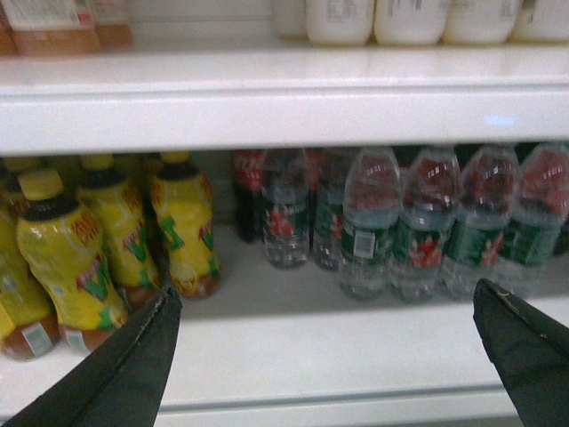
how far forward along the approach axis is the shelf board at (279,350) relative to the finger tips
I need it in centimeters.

About 19.5 cm.

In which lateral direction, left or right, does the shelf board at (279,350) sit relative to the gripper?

Left.

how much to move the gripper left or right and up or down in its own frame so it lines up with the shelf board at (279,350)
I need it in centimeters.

Left 2.0 cm, down 25.6 cm.

